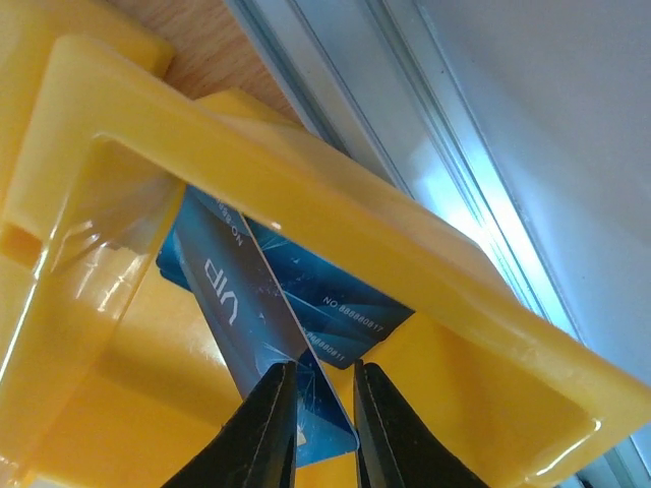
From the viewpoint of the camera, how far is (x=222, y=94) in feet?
0.39

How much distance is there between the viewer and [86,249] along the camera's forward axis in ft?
0.26

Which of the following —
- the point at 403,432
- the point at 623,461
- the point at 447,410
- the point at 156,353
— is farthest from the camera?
the point at 623,461

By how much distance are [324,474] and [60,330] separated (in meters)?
0.11

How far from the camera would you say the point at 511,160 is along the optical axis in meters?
0.17

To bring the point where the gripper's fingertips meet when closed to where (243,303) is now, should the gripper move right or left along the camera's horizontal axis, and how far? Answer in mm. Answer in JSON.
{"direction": "left", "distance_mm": 23}

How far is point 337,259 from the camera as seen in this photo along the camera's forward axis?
6.4 centimetres

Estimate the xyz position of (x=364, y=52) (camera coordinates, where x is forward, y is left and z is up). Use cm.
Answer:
(16.1, -1.7, 7.6)

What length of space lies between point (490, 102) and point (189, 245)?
0.13m

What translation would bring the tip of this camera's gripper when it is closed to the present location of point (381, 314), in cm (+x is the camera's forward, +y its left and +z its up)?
(5.9, -2.2, 0.5)

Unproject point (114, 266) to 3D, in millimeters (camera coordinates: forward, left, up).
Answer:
(115, 60, -7)

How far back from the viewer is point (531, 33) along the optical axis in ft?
0.38

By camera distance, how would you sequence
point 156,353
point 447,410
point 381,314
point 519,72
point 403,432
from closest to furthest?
1. point 403,432
2. point 447,410
3. point 519,72
4. point 381,314
5. point 156,353

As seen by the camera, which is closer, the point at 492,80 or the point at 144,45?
the point at 144,45

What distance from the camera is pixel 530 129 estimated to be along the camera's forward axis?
0.14 m

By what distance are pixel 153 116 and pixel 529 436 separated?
0.10 metres

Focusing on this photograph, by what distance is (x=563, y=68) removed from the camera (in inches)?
4.43

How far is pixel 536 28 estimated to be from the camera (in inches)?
4.45

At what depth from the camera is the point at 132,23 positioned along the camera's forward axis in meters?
0.12

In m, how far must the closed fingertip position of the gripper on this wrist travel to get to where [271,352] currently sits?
0.02

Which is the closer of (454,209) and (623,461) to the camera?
(454,209)

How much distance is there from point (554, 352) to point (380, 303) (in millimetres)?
83

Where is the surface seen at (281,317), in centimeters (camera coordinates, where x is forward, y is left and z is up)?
(10.7, 1.1, -2.0)

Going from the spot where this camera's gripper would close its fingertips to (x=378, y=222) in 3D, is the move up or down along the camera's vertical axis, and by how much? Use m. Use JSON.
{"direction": "up", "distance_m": 0.037}

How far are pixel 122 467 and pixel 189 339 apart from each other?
0.06 m

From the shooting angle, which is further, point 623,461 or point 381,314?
point 623,461

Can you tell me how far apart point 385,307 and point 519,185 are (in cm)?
8.3
